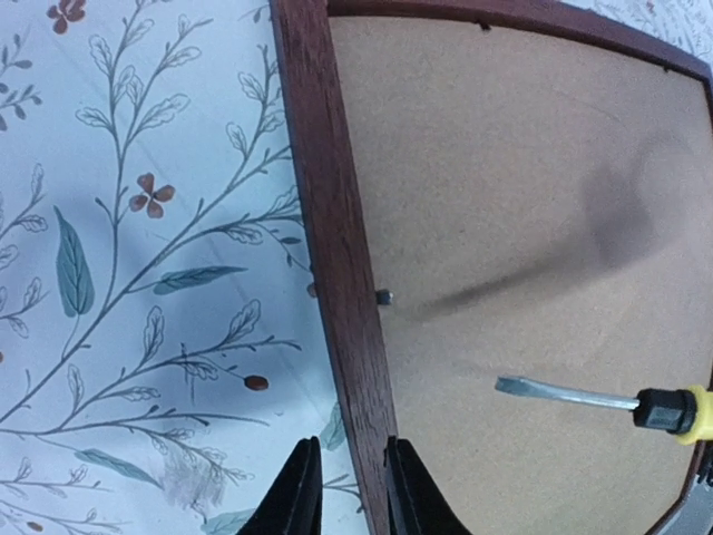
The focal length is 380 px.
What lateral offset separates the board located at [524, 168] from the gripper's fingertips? Right: 6.5 centimeters
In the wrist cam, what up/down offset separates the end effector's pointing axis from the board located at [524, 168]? Up: 6.2 centimeters
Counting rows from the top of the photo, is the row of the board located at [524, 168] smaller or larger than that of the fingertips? Smaller
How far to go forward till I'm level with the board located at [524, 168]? 7.4 centimeters
